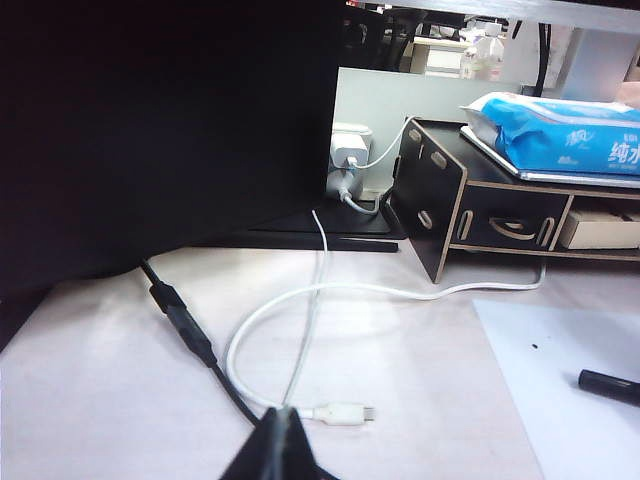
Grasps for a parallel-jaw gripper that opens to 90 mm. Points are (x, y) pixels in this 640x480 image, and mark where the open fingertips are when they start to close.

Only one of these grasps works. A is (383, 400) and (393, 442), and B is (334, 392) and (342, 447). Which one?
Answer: B

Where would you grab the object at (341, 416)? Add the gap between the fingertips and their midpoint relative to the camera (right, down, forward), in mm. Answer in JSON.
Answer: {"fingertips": [[334, 397], [336, 439]], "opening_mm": 32, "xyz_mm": [5, 113, 292]}

